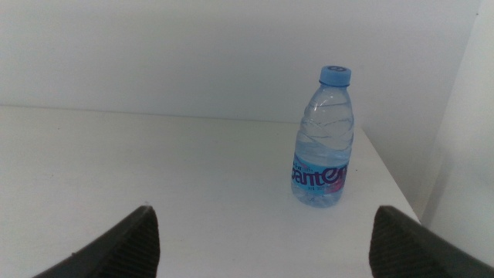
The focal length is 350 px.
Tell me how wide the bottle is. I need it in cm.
5.9 cm
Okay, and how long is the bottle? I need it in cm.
16.1 cm
